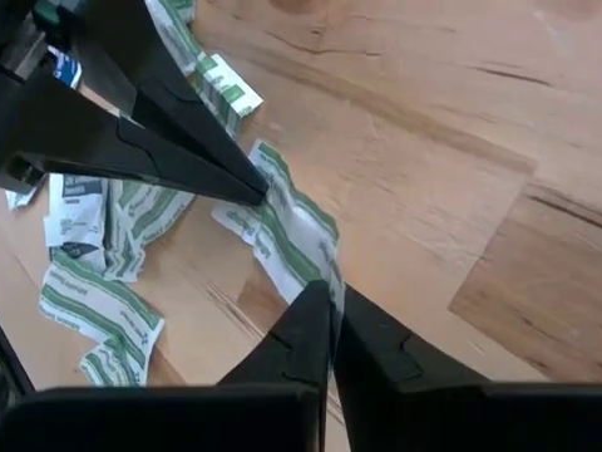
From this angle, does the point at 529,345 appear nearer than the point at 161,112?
Yes

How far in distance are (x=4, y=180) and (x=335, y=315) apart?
95 millimetres

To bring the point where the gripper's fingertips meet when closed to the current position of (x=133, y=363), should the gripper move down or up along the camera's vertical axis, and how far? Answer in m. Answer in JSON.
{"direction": "down", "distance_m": 0.044}

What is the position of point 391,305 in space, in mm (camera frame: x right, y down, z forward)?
(27, 23, 120)

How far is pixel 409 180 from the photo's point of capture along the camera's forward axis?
4.65 inches

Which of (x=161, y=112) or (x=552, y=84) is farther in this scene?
(x=161, y=112)

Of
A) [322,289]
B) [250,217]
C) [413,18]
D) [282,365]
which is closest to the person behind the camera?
[282,365]

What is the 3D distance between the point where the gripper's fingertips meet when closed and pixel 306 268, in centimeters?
2.6

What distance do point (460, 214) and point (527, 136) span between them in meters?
0.025

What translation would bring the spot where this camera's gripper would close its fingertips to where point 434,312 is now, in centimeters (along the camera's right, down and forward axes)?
(2.9, 0.5, 0.4)

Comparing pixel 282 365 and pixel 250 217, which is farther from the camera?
pixel 250 217

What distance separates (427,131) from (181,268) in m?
0.111

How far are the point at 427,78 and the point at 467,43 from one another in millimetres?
13

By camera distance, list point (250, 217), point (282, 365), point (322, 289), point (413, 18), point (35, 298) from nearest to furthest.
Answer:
1. point (282, 365)
2. point (322, 289)
3. point (413, 18)
4. point (250, 217)
5. point (35, 298)

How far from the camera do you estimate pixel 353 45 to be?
0.129 meters

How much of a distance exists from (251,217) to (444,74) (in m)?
0.078

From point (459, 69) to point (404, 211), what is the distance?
0.135ft

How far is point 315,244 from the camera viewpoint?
131 millimetres

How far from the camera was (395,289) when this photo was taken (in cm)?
11.9

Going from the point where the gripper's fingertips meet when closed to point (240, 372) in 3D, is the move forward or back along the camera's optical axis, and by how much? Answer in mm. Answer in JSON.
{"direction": "back", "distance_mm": 48}

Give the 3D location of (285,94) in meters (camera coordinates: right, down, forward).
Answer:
(-0.006, -0.046, 0.144)

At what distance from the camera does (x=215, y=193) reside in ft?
0.463

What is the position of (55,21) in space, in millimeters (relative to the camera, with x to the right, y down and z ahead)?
(-69, -57, 111)

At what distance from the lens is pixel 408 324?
0.117 m

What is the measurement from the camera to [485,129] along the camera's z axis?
10.7cm

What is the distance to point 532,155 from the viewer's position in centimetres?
10.1

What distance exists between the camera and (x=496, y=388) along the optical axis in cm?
3.6
